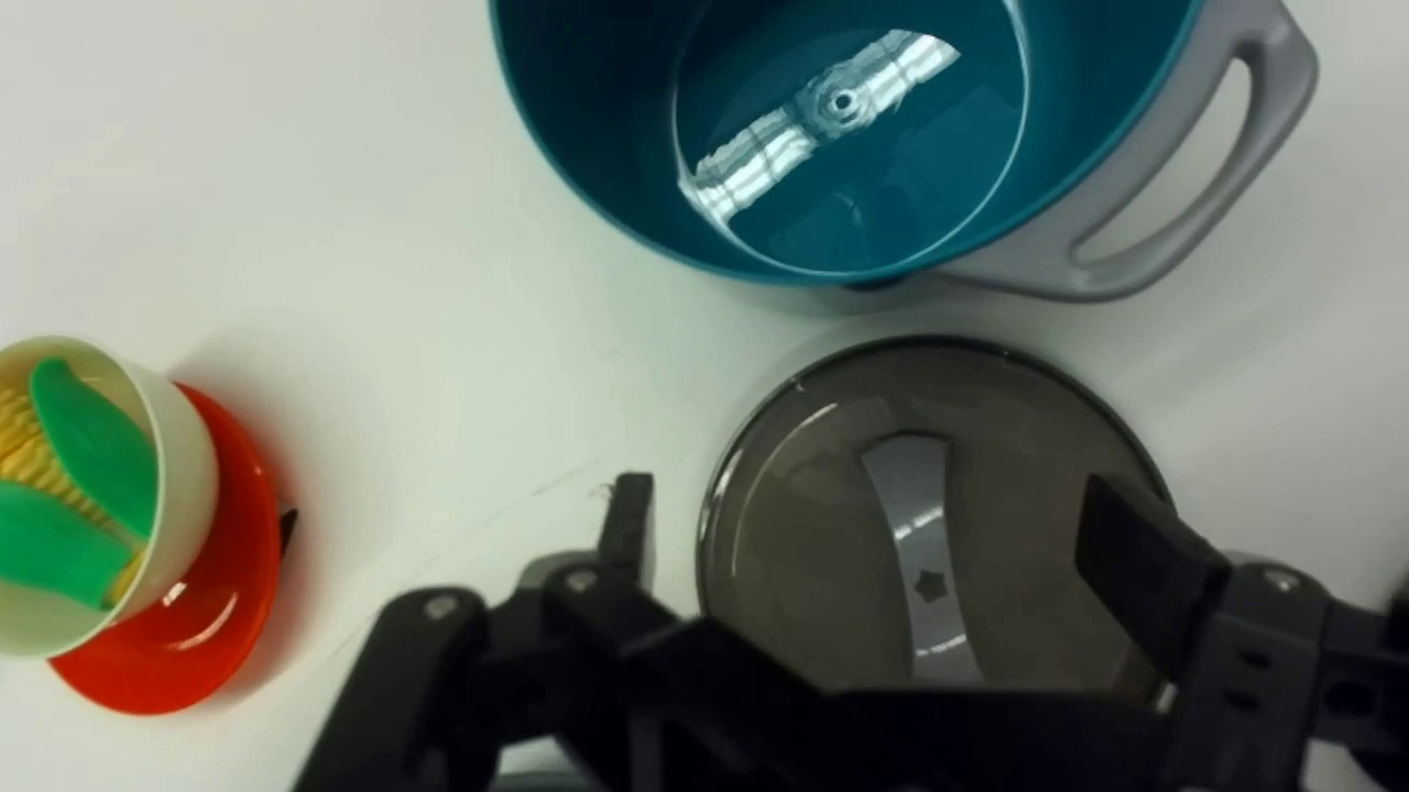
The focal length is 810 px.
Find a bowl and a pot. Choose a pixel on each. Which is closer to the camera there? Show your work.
Bowl: at (184, 483), depth ~ 20.0 cm
Pot: at (593, 132), depth ~ 16.9 cm
Compare the depths: 16.9 < 20.0
Closer: pot
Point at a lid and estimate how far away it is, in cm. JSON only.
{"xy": [1019, 529], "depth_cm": 18.8}
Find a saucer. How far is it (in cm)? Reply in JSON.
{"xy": [227, 617], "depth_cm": 22.3}
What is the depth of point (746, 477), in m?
0.202
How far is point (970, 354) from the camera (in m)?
0.192
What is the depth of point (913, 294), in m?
0.199
